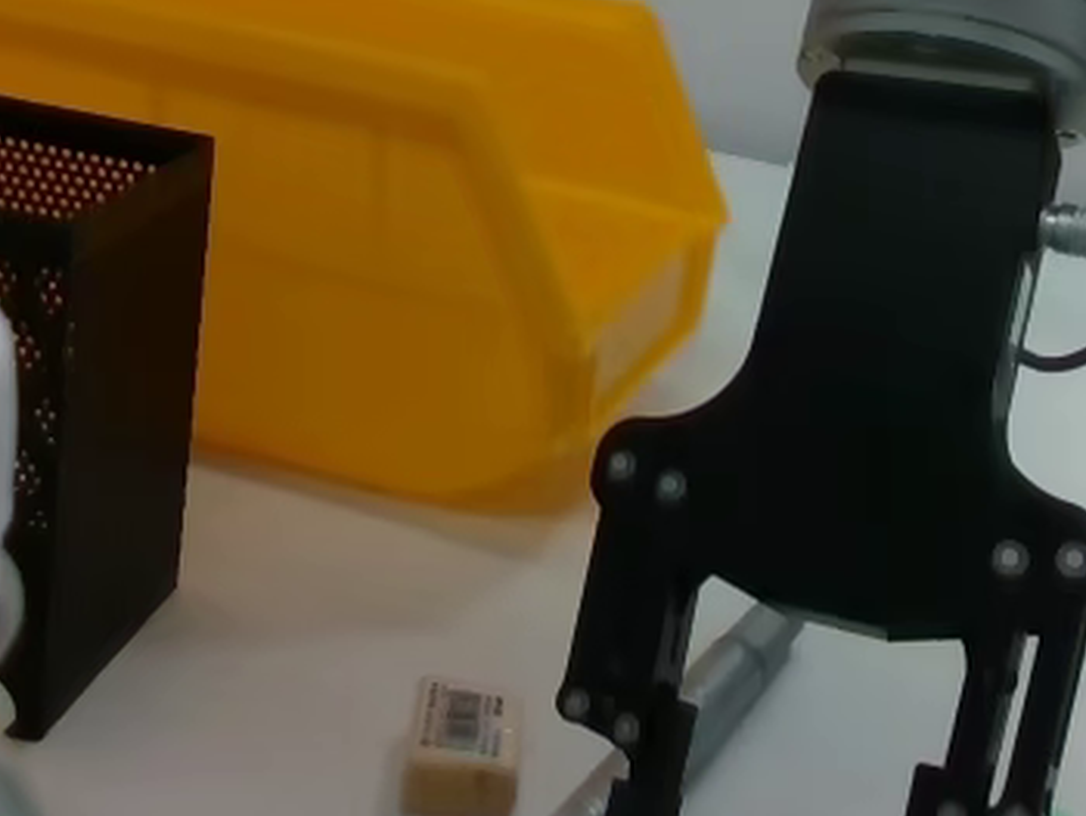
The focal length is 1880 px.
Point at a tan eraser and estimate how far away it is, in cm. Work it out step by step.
Pixel: (463, 752)
Edge pixels: (409, 745), (520, 756)
Apparent size = √((520 − 409)² + (756 − 745)²) = 112 px
Real size ≈ 2.2 cm
Distance from the camera = focal length × real size / apparent size = 1880 × 2.2 / 112 = 36.9 cm
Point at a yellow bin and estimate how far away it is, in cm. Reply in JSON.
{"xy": [470, 203], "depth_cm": 46.2}
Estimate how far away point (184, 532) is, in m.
0.472
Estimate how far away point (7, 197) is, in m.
0.419
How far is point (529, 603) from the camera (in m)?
0.461
